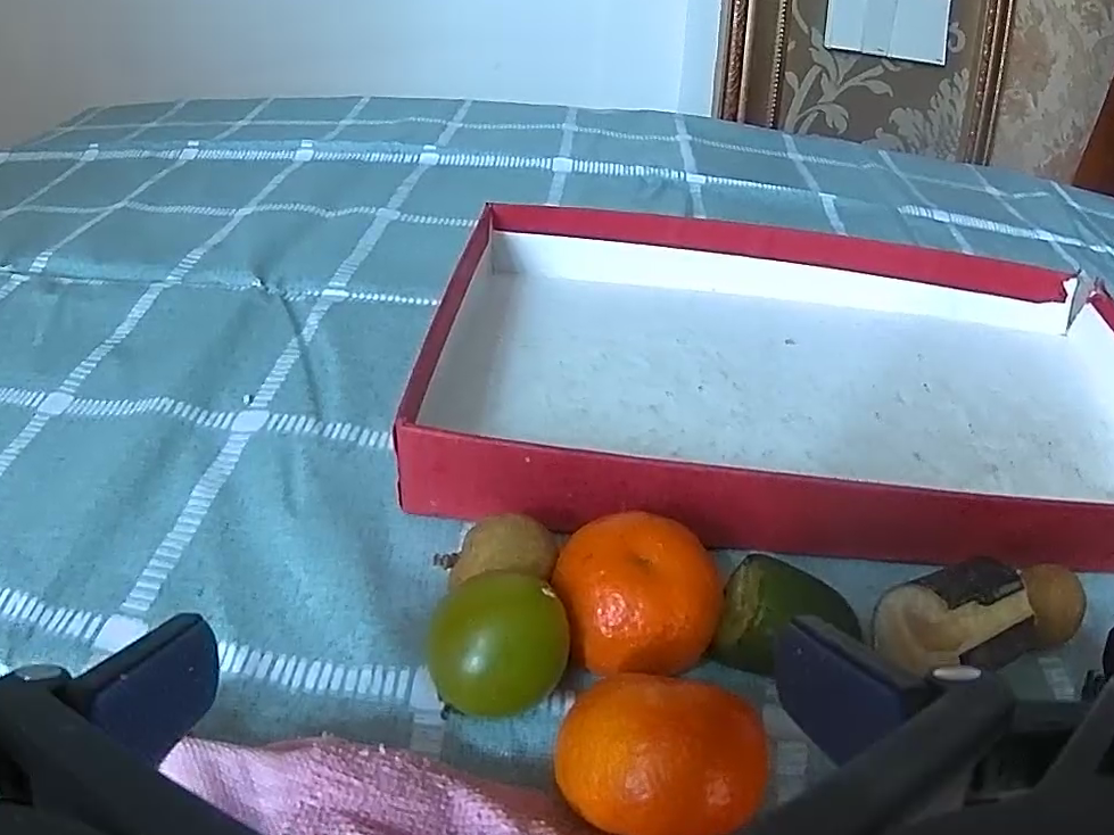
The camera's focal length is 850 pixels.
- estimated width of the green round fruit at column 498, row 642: 3.2 cm
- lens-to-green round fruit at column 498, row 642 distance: 18.3 cm
